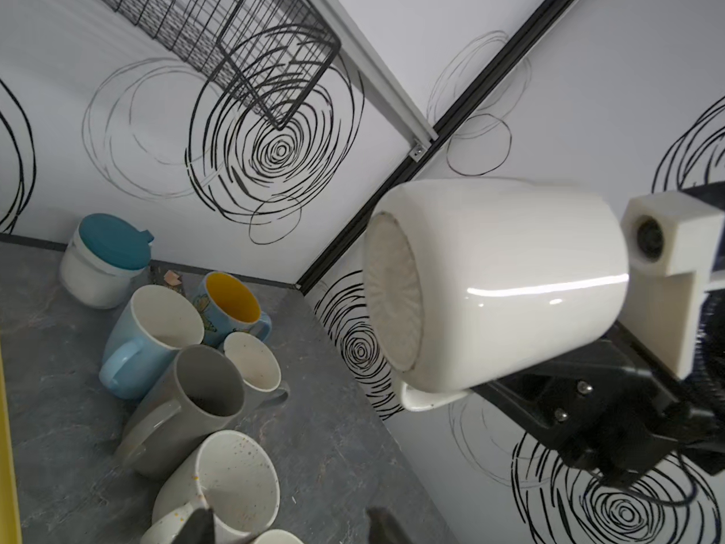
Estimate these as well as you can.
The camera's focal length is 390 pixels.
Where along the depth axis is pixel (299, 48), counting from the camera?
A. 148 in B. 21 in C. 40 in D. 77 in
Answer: B. 21 in
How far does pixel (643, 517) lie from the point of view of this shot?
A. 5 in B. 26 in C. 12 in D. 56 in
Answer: B. 26 in
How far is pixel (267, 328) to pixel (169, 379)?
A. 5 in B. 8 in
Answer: B. 8 in
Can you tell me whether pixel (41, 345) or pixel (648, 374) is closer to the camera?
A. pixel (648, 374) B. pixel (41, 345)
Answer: A. pixel (648, 374)
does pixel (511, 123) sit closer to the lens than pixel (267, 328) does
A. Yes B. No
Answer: B. No
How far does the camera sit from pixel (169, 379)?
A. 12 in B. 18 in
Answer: A. 12 in
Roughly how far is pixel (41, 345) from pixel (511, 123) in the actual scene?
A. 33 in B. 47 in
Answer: A. 33 in
